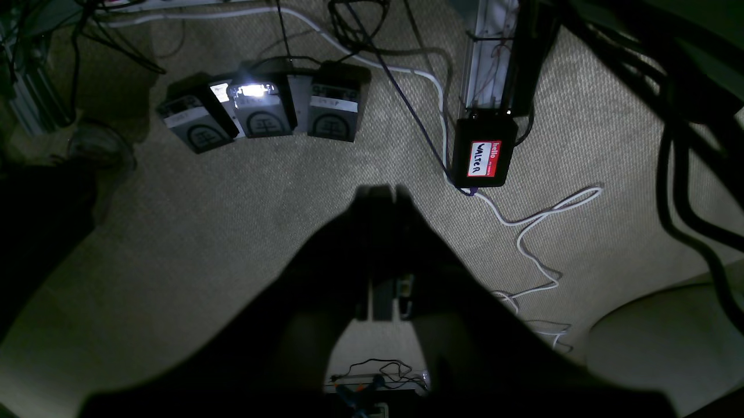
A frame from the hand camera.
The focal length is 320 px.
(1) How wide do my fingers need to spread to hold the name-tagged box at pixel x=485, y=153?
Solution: Approximately 3.9 in.
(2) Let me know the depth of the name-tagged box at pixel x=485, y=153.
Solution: Roughly 21.0 in from the viewpoint.
